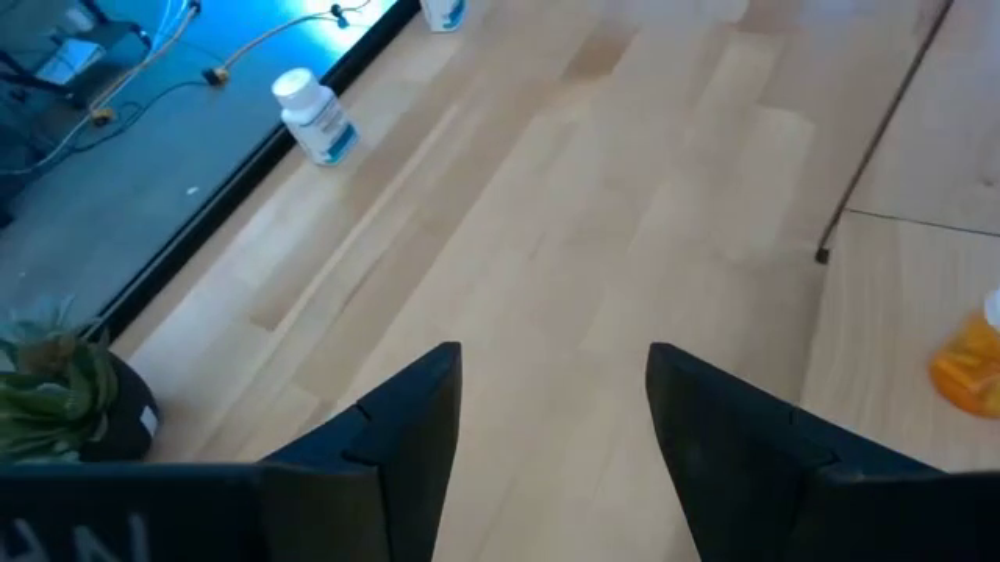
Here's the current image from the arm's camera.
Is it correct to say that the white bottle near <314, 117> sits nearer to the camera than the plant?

no

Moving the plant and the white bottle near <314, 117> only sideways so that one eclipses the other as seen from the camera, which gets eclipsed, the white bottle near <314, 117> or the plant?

the white bottle

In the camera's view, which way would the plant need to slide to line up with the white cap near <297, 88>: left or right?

right

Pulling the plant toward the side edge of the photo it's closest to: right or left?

left

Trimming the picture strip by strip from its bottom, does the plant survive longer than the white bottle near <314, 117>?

no

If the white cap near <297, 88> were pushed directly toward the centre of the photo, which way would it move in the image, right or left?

right

